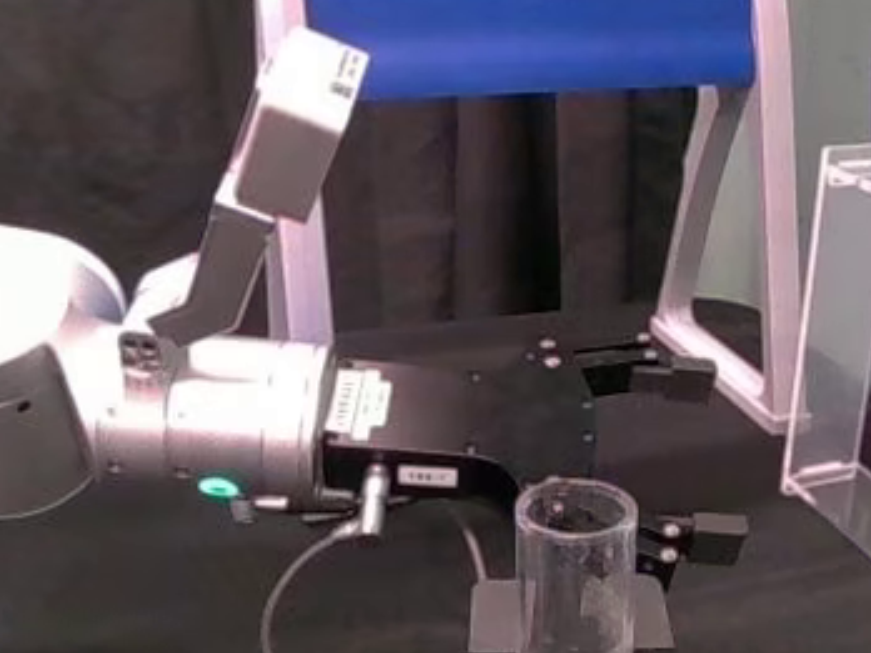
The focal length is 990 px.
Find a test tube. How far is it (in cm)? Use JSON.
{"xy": [566, 616], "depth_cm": 14.5}
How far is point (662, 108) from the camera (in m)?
0.887
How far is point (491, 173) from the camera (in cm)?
102.3
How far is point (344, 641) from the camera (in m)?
0.426
